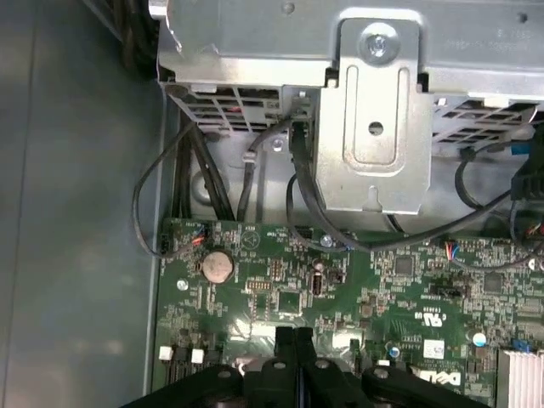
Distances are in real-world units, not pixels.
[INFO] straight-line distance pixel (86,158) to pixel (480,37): 17.5 centimetres
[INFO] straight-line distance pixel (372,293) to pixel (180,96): 16.7 centimetres
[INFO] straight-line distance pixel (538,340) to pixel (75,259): 27.2 centimetres
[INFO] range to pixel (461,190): 21.0 centimetres
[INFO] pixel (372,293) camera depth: 22.2 centimetres
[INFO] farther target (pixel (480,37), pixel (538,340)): Pixel (538,340)
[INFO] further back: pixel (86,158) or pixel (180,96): Pixel (180,96)
